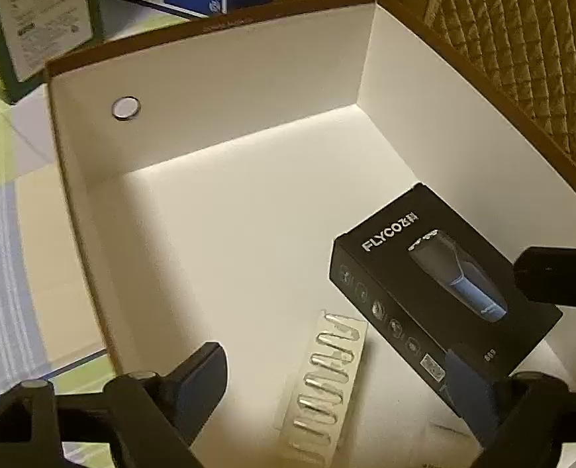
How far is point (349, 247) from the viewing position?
11.12 inches

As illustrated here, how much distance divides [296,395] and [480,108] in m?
0.202

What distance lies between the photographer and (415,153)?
366mm

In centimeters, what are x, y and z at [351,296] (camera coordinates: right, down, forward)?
(3.9, 3.9, 30.3)

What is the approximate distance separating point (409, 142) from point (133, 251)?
0.219m

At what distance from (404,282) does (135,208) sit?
0.636 ft

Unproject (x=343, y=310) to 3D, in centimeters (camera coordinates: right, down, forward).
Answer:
(3.4, 4.8, 30.7)

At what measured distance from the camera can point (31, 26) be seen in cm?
37.3

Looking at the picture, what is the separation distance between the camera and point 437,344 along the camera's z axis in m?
0.248

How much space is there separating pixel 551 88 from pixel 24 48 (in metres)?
0.673

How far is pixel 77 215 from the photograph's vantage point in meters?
0.203

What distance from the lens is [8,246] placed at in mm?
321

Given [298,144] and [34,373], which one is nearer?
[34,373]

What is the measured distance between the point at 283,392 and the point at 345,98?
251mm

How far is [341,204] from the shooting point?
35.6cm

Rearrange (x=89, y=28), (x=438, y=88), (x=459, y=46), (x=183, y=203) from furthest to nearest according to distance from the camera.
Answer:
(x=459, y=46) > (x=89, y=28) > (x=183, y=203) > (x=438, y=88)

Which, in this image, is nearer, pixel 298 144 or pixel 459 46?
pixel 298 144

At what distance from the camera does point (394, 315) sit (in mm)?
270

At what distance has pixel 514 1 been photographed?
0.626 meters

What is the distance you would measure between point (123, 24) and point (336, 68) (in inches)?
10.53

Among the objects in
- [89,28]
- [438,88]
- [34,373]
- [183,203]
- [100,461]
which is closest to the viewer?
[100,461]

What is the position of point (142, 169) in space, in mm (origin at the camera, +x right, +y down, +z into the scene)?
(-111, -49, 362)

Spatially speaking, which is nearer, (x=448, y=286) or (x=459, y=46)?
(x=448, y=286)
